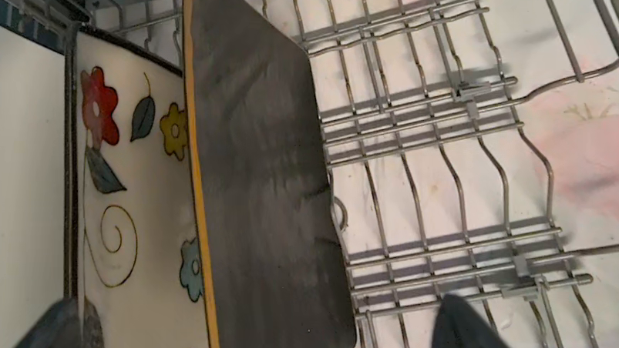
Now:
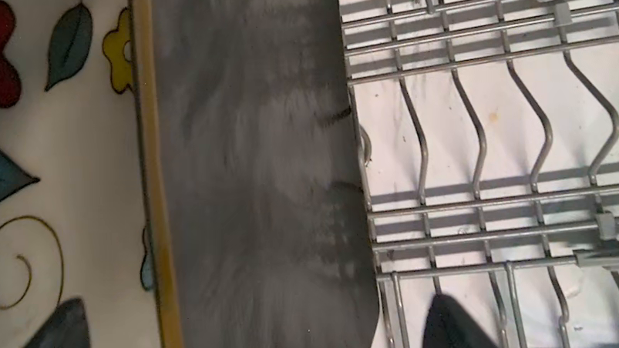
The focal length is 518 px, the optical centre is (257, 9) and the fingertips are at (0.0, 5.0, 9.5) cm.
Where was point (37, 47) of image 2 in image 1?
[127, 116]
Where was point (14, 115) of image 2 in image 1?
[115, 150]
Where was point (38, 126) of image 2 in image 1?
[127, 159]
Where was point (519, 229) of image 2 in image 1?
[459, 272]
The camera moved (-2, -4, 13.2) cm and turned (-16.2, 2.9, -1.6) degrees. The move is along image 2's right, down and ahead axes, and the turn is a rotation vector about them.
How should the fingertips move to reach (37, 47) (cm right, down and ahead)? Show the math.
In image 1: (127, 116)
Lens distortion: small, but non-square pixels can throw off triangulation
Depth by eye ≈ 16.2 cm
Right of the camera = (x - centre x) × depth / focal length = (37 - 257) × 16.2 / 518 = -6.9 cm
Down from the camera = (y - centre y) × depth / focal length = (47 - 9) × 16.2 / 518 = 1.2 cm
Offset = (right, down, depth) - fingertips = (-6.9, 1.2, 16.2) - (0.0, 5.0, 9.5) = (-6.9, -3.8, 6.7) cm
If I closed now, would that point be between the fingertips? no
